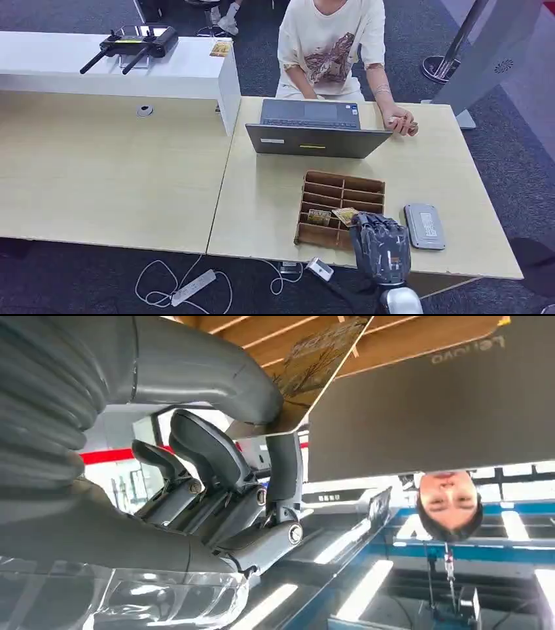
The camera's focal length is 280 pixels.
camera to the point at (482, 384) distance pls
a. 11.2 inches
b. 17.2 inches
a. 11.2 inches
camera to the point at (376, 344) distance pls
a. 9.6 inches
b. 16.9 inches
a. 9.6 inches
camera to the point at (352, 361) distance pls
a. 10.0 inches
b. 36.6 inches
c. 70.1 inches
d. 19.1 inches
a. 10.0 inches
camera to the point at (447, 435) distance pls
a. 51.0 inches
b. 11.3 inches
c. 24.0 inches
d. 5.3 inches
b. 11.3 inches
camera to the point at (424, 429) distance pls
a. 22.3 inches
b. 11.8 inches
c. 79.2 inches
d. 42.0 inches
b. 11.8 inches
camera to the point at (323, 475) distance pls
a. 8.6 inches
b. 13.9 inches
b. 13.9 inches
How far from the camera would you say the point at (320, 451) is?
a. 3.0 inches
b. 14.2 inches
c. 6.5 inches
b. 14.2 inches
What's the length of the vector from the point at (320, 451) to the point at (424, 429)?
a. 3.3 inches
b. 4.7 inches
b. 4.7 inches
